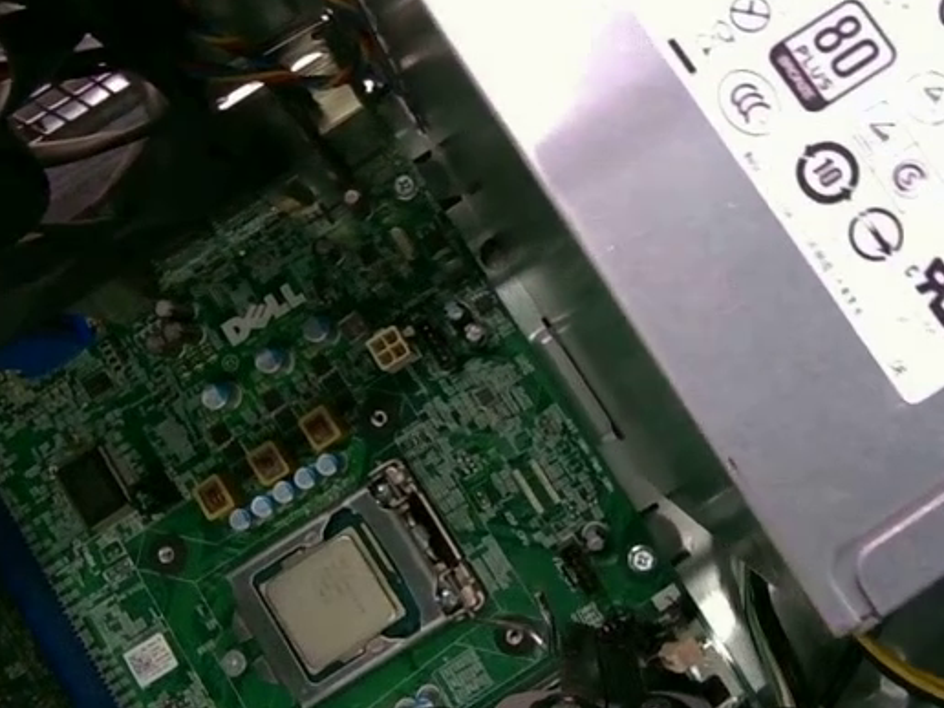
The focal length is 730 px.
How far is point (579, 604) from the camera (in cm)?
21.2
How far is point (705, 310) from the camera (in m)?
0.076
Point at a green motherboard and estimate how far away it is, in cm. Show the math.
Position in the image: (310, 496)
Edges: (82, 638), (529, 348)
Apparent size = √((529 − 82)² + (638 − 348)²) = 533 px
Physical size ≈ 15.8 cm
Distance from the camera = focal length × physical size ÷ apparent size = 730 × 15.8 ÷ 533 = 21.6 cm
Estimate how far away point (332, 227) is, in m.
0.222
